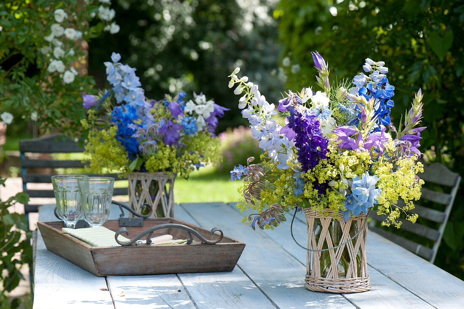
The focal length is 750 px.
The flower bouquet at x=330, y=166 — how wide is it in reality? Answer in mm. Looks like 369 mm.
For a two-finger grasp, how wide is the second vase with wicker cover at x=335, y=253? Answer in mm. Looks like 117 mm.
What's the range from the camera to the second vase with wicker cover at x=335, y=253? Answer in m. The second vase with wicker cover at x=335, y=253 sits about 1.500 m away.
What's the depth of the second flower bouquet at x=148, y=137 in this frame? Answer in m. 1.941 m, roughly.
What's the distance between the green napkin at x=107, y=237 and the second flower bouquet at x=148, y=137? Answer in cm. About 34.9 cm.
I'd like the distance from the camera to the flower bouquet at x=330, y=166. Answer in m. Its depth is about 1.414 m.
